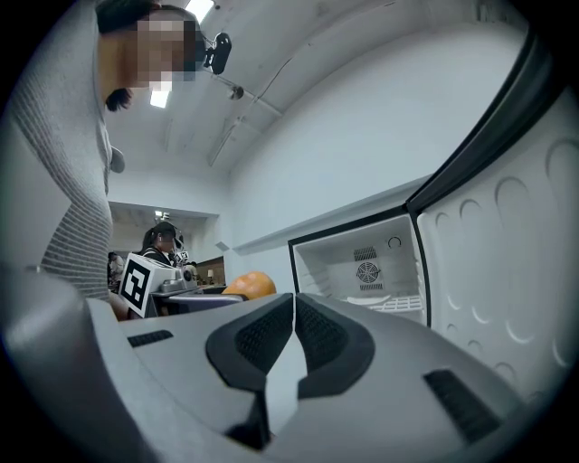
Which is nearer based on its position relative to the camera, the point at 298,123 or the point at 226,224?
the point at 298,123

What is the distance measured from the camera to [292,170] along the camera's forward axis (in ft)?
4.600

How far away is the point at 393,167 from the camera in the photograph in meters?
0.770

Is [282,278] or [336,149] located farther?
[282,278]

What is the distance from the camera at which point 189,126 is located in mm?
1644

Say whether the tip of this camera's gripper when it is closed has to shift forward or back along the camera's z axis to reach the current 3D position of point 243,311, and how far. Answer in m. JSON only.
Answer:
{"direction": "back", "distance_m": 0.035}

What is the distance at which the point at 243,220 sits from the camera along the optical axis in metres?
2.053

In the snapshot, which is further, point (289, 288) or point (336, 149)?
point (289, 288)

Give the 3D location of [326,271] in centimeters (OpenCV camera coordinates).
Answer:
(15.0, 19.4, 58.7)

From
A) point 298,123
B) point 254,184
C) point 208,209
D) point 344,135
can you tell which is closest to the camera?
point 344,135

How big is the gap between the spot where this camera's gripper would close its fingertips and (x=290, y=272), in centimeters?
141.7

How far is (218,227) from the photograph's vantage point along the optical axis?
7.730 feet

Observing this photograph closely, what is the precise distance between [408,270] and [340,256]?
276 millimetres

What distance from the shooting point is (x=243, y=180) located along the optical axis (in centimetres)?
216.7

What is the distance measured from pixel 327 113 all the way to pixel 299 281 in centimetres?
155.5

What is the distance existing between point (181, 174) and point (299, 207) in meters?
2.333

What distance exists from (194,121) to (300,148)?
1920 millimetres

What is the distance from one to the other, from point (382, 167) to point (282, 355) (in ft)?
4.080

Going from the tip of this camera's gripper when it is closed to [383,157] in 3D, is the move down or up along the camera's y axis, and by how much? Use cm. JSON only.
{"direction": "up", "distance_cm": 55.7}

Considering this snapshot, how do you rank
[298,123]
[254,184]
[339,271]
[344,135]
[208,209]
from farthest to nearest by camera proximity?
[208,209], [254,184], [298,123], [344,135], [339,271]

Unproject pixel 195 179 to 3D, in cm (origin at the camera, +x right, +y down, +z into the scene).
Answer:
(-181.0, -91.5, 218.1)

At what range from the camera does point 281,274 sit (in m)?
1.546

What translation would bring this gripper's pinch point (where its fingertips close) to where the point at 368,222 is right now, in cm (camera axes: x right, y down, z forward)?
(20.2, -6.9, 21.8)

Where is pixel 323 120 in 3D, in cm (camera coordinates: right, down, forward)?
(31.2, -109.0, 116.3)

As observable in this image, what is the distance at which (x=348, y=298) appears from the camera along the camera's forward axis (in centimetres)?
44.4

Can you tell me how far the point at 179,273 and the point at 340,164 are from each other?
1199 millimetres

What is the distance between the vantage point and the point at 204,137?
1961 mm
